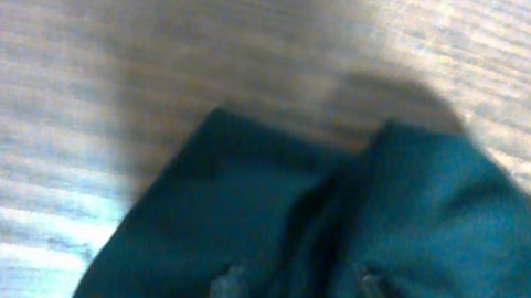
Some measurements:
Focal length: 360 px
How far must you still advance to be level with the cloth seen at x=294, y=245? Answer in a sentence.
Moving straight along its axis, the tool tip reaches the level of the cloth after 42 mm.
